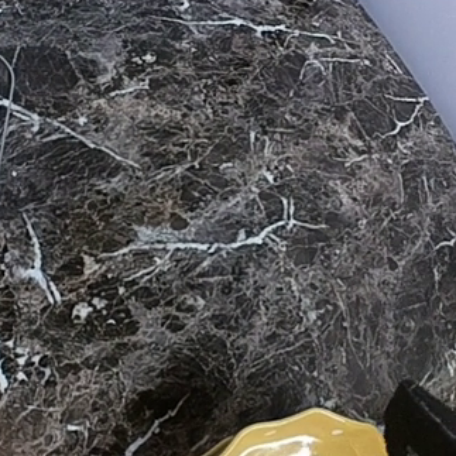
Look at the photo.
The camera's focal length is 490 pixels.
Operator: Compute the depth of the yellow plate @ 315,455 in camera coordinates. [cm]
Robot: That's 26.9 cm.
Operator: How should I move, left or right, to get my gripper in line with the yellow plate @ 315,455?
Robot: It's right for the yellow plate @ 315,455.
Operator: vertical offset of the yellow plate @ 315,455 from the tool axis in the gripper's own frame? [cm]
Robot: Looks like 19.7 cm down.
